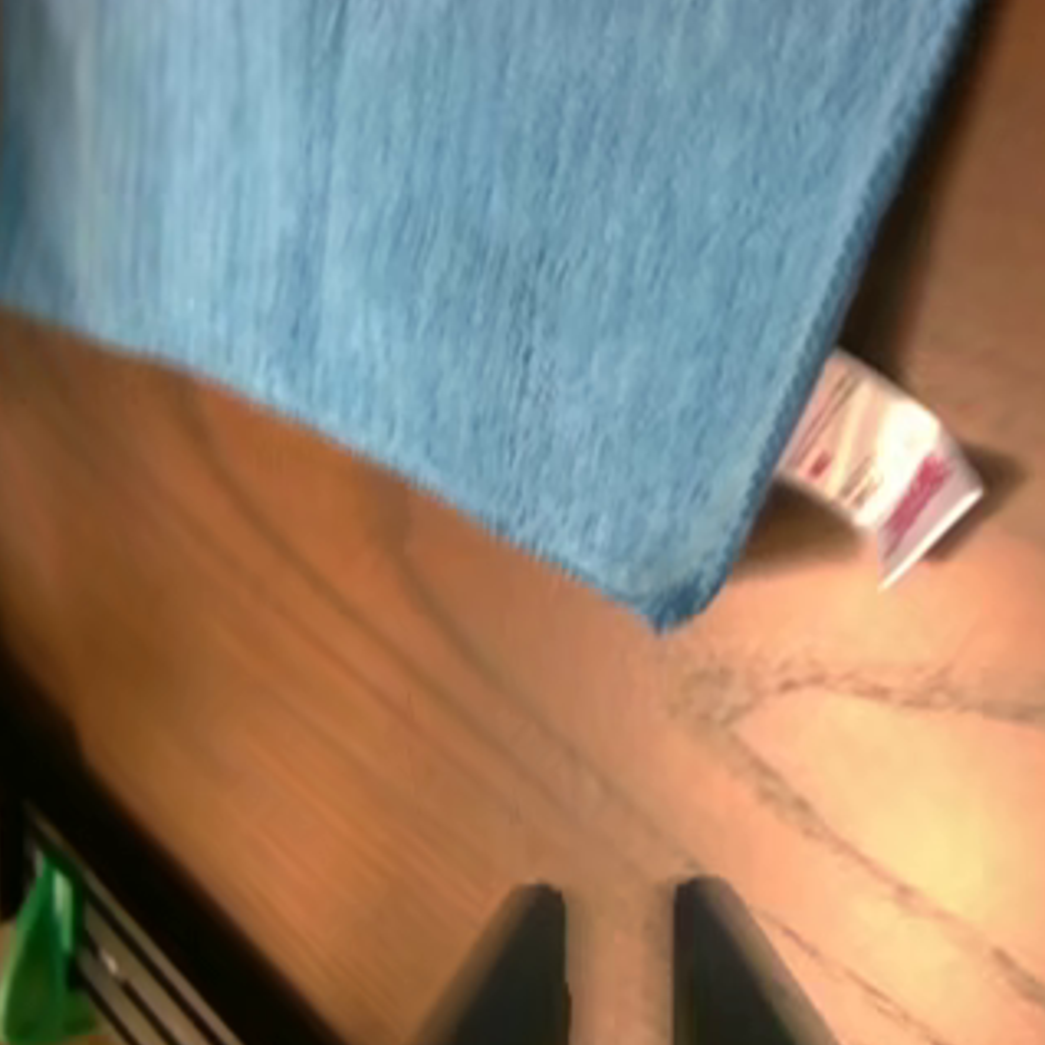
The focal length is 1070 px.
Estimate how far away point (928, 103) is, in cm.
15.0
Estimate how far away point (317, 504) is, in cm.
26.5
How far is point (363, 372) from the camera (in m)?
0.24
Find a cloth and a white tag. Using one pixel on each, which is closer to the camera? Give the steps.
Cloth: pixel (471, 211), depth ≈ 21.2 cm
White tag: pixel (872, 458), depth ≈ 16.6 cm
Compare the depths: 16.6 < 21.2
Closer to the camera: white tag
